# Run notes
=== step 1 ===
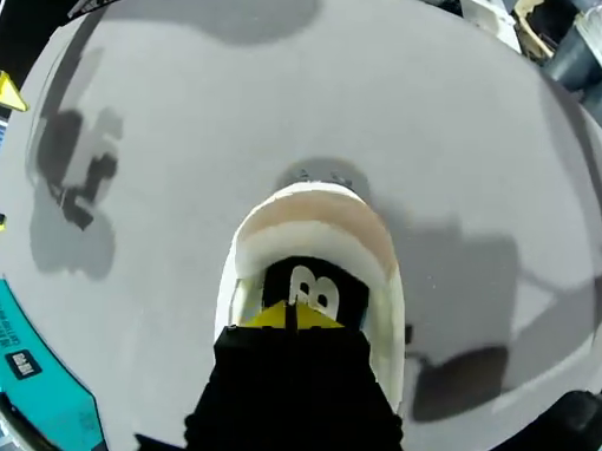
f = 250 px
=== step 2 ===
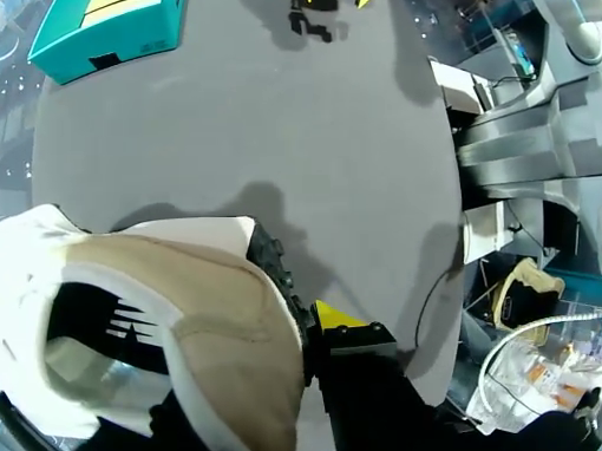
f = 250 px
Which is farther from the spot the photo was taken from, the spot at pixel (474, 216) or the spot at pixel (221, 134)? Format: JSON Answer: {"result": "spot at pixel (474, 216)"}
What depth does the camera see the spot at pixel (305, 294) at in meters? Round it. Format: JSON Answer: {"result_m": 0.44}
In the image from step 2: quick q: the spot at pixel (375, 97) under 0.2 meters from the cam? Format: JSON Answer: {"result": false}
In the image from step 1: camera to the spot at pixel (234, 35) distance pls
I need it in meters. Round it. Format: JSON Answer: {"result_m": 0.19}
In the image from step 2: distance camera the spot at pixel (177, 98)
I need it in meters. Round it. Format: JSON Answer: {"result_m": 0.36}
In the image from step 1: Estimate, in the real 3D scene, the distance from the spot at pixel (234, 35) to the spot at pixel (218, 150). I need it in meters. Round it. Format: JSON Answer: {"result_m": 0.13}
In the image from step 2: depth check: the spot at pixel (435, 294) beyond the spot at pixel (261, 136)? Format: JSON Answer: {"result": true}
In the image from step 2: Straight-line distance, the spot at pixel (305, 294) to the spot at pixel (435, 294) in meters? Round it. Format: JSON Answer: {"result_m": 0.32}
